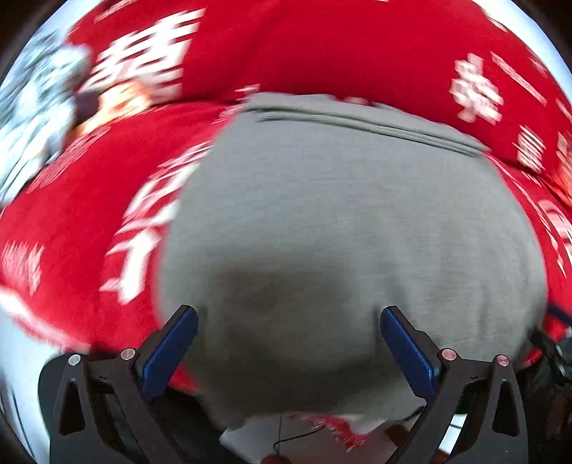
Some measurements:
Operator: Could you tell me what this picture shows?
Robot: A two-fingered gripper with blue tips reaches toward a grey, garment-like cloth spread over a red covering with white markings, with a blurry background beyond.
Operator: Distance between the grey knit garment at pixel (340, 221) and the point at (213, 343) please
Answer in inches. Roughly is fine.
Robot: 4 in
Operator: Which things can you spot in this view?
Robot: I can see a grey piece of fabric that looks like a garment, a red cloth with white markings, and two dark gripper fingers with blue tips.
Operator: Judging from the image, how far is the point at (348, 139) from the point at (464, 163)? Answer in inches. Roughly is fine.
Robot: 7 in
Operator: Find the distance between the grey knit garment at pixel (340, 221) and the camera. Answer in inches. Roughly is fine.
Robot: 6 in
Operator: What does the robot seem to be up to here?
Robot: It seems to be handling or folding a piece of fabric laid out on a covered surface.
